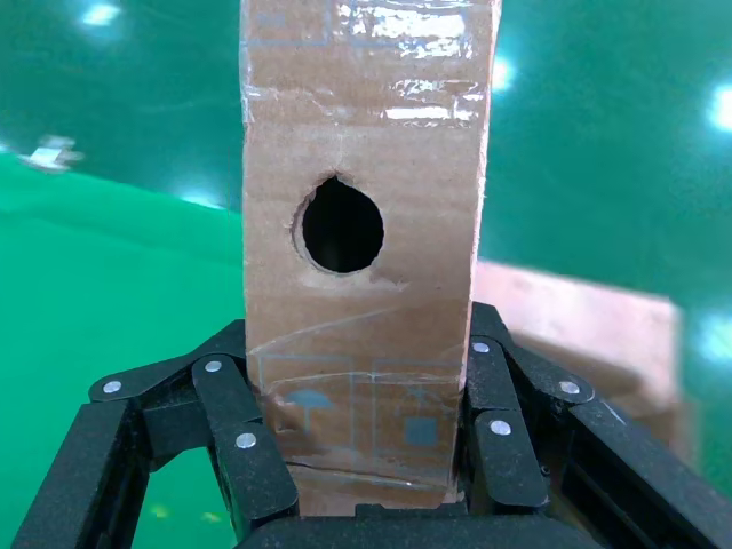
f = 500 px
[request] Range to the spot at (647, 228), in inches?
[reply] Somewhere near 23.1 inches.
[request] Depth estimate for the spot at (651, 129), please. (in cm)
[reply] 62.5 centimeters from the camera.
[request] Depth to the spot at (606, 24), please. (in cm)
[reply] The spot at (606, 24) sits about 66.8 centimeters away.
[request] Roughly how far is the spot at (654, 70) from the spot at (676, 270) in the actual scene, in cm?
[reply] About 27.0 centimeters.
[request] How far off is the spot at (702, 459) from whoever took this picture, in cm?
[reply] Estimated at 51.5 centimeters.
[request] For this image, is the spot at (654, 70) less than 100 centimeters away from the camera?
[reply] Yes
